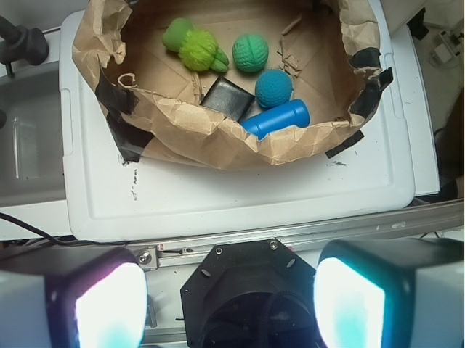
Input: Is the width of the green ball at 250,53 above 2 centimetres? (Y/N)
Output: Y
